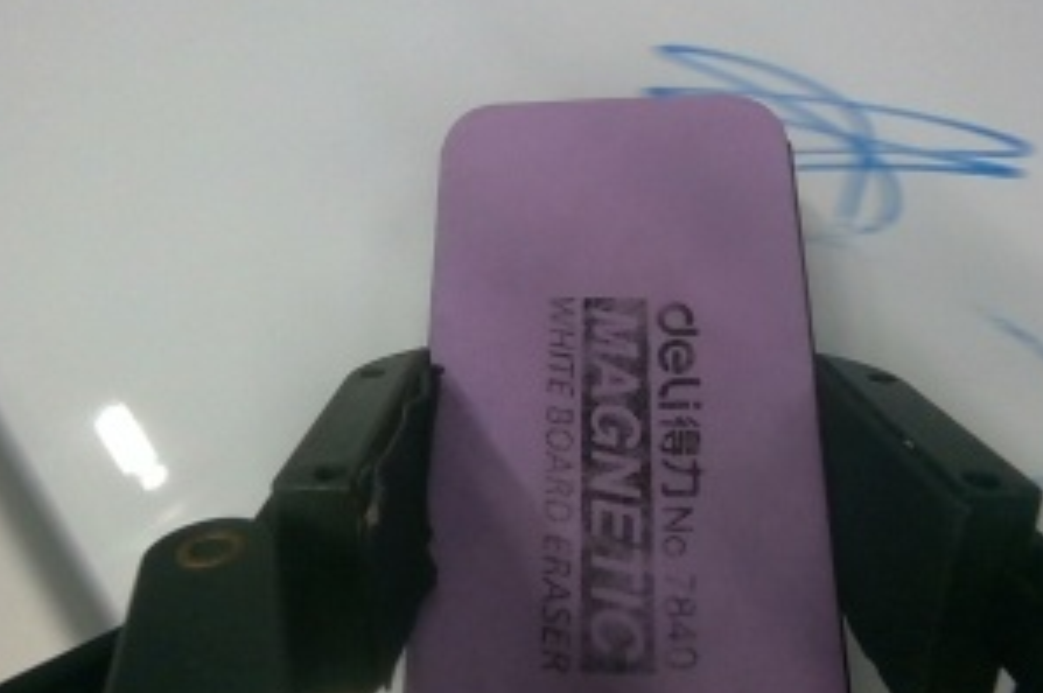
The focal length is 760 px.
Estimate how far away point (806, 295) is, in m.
0.091
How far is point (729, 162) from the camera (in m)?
0.096
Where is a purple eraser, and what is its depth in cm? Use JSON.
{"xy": [628, 663], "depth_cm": 7.9}
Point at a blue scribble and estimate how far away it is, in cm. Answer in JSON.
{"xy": [824, 117], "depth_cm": 14.1}
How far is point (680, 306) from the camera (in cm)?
9.1
